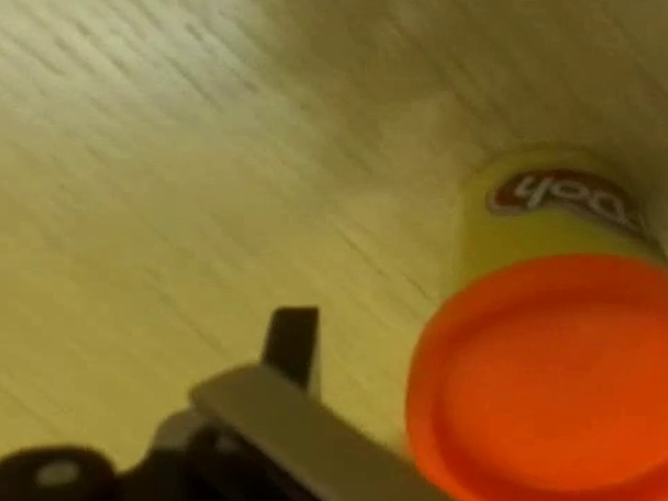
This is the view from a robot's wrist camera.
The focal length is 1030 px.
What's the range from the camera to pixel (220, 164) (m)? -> About 0.196 m from the camera.
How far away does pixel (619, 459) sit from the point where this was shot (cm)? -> Its depth is about 15.8 cm.
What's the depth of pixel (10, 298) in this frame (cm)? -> It's about 21.9 cm away.
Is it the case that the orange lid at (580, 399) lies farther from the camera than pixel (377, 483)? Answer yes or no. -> yes
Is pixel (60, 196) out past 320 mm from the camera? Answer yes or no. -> no
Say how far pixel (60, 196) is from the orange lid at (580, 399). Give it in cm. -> 10.9 cm or so.
